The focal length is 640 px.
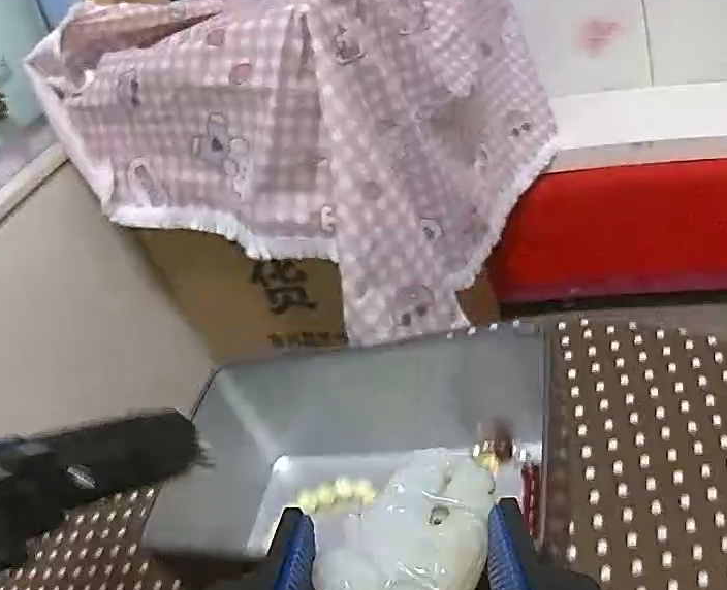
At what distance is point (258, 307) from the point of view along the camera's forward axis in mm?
1044

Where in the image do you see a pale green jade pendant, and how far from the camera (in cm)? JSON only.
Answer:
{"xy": [412, 561], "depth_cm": 11.2}

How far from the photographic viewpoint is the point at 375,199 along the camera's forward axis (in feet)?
2.471

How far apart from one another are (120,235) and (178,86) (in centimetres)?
30.9

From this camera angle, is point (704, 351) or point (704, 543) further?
point (704, 351)

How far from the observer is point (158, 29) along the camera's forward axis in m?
0.957

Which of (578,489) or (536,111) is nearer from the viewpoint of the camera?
(578,489)

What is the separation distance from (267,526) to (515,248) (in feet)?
3.491

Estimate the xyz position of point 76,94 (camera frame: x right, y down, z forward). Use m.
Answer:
(-0.433, -0.315, 0.872)

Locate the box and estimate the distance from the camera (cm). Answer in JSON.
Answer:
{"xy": [366, 401], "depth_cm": 26.8}

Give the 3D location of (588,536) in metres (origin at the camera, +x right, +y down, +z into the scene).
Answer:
(0.086, 0.091, 0.222)

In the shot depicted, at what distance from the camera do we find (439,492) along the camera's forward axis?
12.3 centimetres

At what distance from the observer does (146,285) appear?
103.5 centimetres

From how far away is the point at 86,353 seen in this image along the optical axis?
904mm

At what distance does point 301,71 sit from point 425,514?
2.227 ft

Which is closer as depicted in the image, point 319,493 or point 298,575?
point 298,575

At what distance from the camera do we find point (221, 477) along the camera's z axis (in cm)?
25.9

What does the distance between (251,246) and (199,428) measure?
58.4 cm

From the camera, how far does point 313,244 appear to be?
0.803 meters
